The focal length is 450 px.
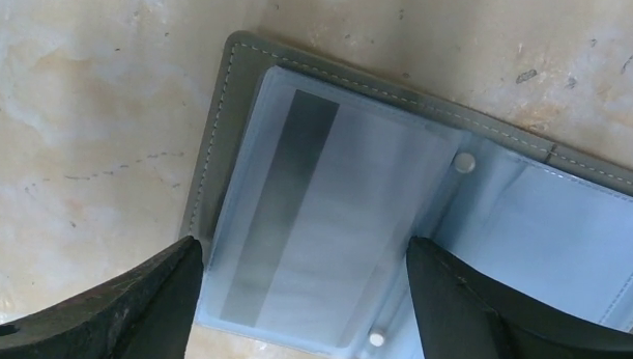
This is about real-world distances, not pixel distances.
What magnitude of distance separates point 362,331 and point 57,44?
14.7cm

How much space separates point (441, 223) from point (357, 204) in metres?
0.029

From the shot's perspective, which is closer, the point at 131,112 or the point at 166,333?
the point at 166,333

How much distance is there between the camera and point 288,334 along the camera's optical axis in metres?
0.169

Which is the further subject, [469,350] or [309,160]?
[309,160]

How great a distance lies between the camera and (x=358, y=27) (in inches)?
5.25

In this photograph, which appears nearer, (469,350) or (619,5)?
(469,350)

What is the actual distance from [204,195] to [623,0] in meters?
0.141

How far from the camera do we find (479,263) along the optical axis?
0.150 m

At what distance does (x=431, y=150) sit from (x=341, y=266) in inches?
1.98

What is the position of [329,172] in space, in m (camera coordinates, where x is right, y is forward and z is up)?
(0.004, 0.142, 0.002)

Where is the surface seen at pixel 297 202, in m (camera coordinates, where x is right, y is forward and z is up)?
(-0.006, 0.146, -0.008)

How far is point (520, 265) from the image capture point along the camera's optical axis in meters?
0.148

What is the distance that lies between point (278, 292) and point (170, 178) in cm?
5.6

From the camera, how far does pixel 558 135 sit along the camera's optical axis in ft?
0.444

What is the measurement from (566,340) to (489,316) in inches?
0.76

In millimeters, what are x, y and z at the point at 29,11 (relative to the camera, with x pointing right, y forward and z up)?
(-94, 147, 55)

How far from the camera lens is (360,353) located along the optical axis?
0.173 meters

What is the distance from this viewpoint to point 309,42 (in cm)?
13.7

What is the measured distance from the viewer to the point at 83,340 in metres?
0.071

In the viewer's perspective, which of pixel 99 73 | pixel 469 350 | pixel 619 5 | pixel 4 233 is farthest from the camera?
pixel 4 233

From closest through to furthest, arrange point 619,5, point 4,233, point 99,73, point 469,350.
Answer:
point 469,350 < point 619,5 < point 99,73 < point 4,233

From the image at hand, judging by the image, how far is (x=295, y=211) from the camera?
147 millimetres
